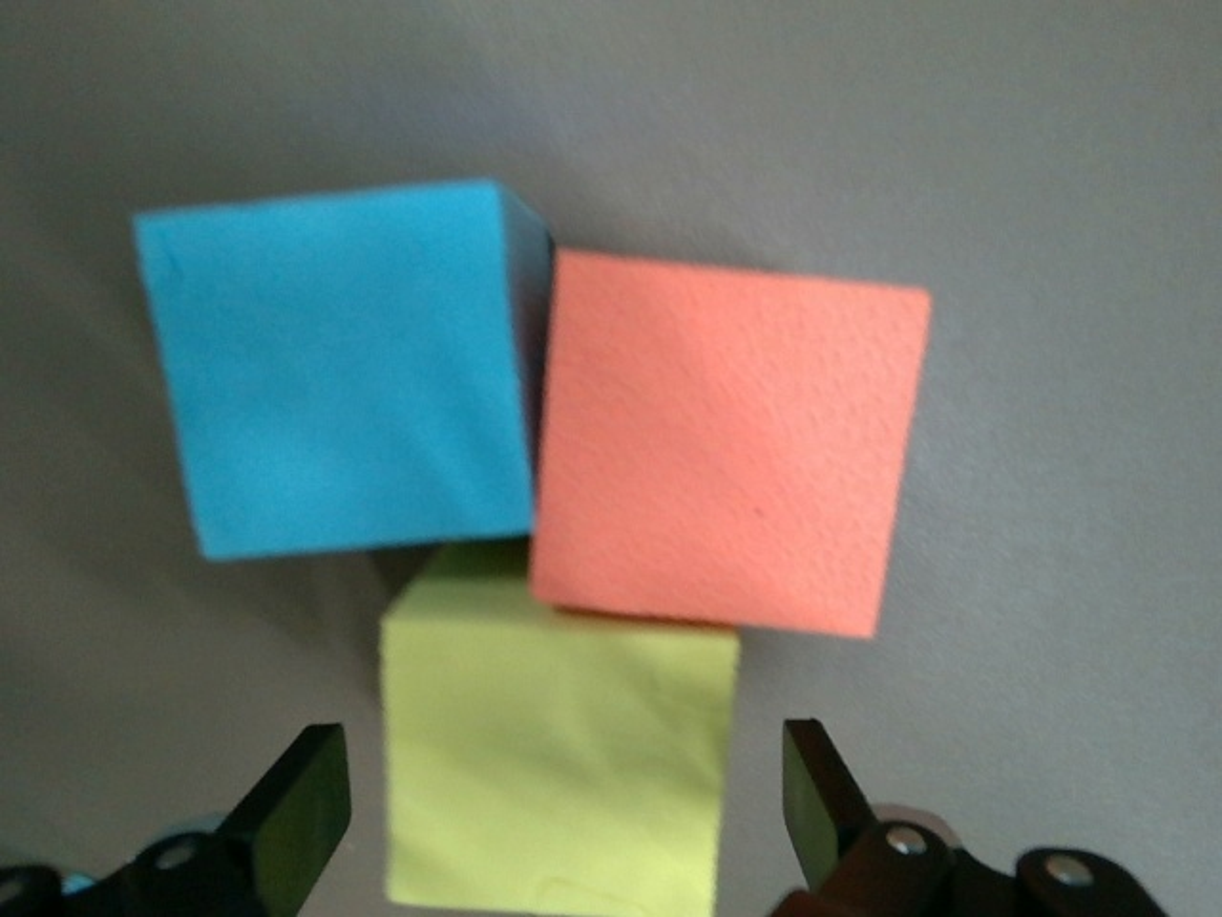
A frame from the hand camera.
Give a pixel on the light-blue cube, and its distance along the optical axis in mm. Return JSON.
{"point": [337, 363], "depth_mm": 120}
Point to the yellow cube, then give the depth in mm. Return JSON.
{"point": [560, 755], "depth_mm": 136}
At which pixel can you see an orange cube, and how far away, in mm? Return JSON.
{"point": [726, 449], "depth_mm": 120}
